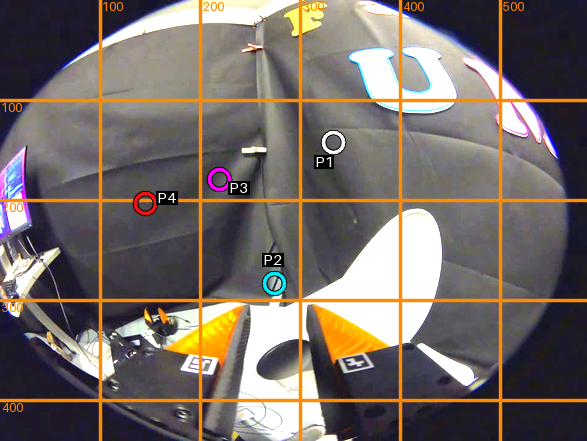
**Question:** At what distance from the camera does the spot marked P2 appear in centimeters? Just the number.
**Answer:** 119.9

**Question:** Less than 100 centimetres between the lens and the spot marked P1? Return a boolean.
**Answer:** True

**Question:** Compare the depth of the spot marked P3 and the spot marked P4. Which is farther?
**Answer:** spot marked P3

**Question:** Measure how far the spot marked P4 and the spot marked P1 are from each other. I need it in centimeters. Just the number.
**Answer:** 76.4

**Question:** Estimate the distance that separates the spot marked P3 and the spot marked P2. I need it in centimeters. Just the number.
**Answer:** 79.2

